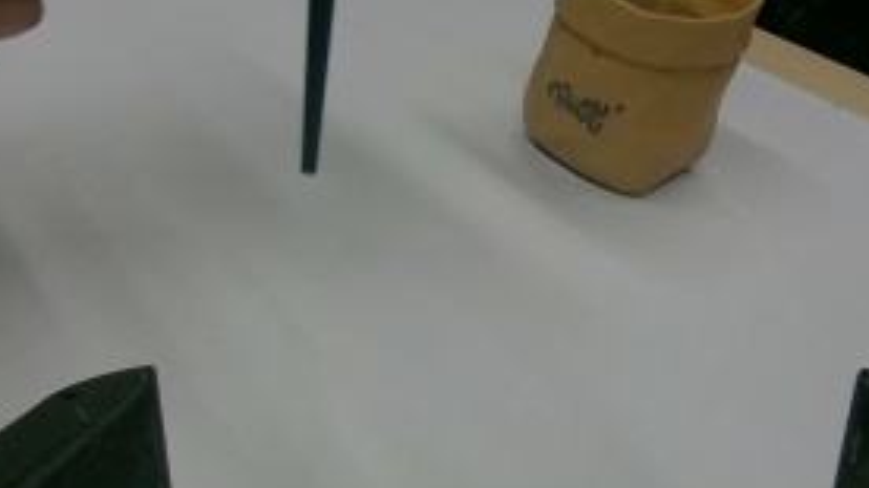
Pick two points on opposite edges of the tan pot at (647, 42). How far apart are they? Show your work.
Physical span: about 7.4 cm
Opposite edges: (547, 40), (720, 97)
Span in pixels = sqrt((720 - 547)^2 + (97 - 40)^2) = 182 px
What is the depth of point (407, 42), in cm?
39.2
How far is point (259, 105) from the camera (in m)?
0.335
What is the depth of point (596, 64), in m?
0.269
